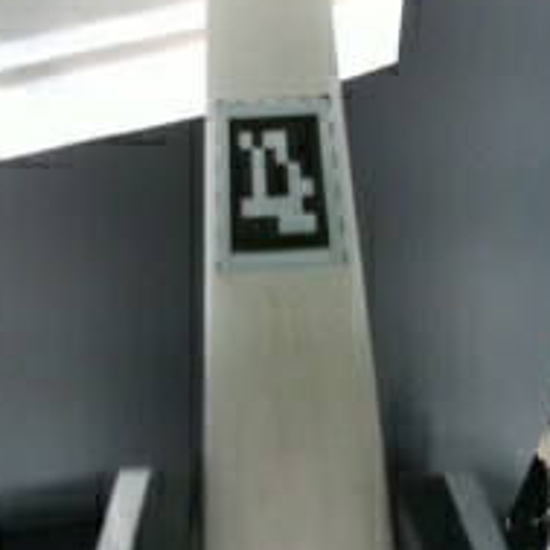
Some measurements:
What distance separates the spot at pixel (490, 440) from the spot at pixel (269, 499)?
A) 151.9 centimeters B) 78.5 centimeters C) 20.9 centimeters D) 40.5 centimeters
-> D) 40.5 centimeters
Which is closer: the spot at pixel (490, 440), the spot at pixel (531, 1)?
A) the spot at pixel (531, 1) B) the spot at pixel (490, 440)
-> A) the spot at pixel (531, 1)
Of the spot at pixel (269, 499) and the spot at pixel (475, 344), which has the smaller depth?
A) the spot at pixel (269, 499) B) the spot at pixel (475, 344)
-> A) the spot at pixel (269, 499)
